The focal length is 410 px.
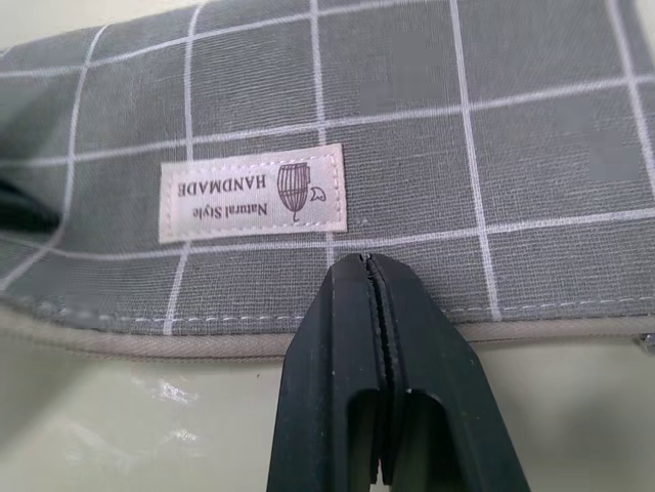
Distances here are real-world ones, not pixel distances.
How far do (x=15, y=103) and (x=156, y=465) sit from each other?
12.2 centimetres

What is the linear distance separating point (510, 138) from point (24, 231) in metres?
0.135

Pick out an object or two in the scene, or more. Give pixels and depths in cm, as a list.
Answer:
- white label (254,192): 10.9 cm

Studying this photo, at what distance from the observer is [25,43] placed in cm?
14.5

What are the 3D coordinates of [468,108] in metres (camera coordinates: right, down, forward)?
(0.038, -0.036, 0.106)

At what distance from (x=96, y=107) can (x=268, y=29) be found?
2.34 inches

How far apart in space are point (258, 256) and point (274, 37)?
6.5 cm

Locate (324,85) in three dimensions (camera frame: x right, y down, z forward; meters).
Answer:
(0.000, -0.045, 0.113)

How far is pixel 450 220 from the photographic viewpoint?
9.8 centimetres

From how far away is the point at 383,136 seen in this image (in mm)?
108

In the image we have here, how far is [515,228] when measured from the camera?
3.70 inches

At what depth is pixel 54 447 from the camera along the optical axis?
0.380ft

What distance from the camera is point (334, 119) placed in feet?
0.365

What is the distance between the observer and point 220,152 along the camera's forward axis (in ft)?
0.375

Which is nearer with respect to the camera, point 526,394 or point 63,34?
point 526,394

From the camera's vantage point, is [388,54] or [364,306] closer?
[364,306]

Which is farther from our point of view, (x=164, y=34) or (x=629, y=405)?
(x=164, y=34)

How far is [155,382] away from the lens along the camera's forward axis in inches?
4.11
